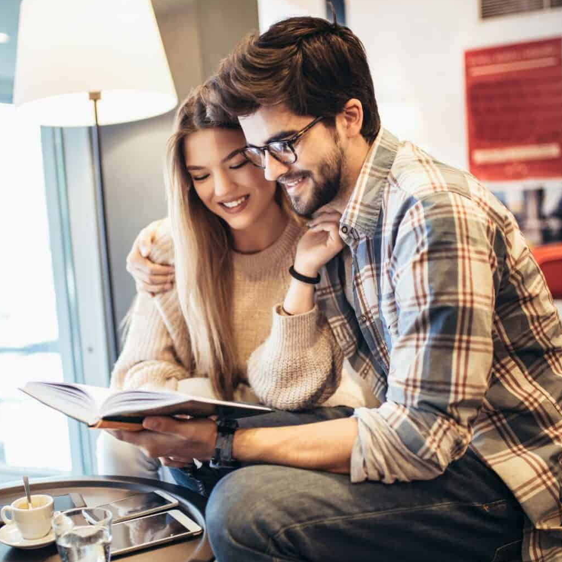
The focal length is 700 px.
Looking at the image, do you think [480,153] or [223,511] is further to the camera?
[480,153]

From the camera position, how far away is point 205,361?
5.94 ft

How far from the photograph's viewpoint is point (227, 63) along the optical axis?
139 centimetres

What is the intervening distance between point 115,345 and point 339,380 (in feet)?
4.82

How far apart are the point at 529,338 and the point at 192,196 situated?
3.12ft

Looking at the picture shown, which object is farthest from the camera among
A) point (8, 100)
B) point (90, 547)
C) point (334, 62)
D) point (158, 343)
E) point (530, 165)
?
point (530, 165)

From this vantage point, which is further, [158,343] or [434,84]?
[434,84]

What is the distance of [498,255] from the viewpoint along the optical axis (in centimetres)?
113

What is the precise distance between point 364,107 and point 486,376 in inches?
23.2

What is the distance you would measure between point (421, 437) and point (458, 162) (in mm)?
2676

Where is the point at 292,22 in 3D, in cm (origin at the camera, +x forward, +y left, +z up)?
(134, -2, 50)

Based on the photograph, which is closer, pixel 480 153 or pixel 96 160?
pixel 96 160

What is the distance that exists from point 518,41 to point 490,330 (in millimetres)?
2708

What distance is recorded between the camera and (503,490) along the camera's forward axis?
1161 millimetres

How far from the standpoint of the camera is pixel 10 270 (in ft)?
9.38

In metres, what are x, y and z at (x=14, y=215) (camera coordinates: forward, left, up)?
(2.85, 1.09, 0.27)

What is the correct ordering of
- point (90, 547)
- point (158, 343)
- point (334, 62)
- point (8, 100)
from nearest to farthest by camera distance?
point (90, 547) < point (334, 62) < point (158, 343) < point (8, 100)

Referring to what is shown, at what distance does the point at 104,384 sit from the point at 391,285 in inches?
79.4

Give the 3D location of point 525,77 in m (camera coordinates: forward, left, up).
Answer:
(3.33, -1.17, 0.97)

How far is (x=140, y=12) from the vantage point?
6.58ft

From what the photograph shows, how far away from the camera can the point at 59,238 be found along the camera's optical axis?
2955mm

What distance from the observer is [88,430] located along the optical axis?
301 cm

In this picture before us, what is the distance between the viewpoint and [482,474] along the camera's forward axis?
116cm
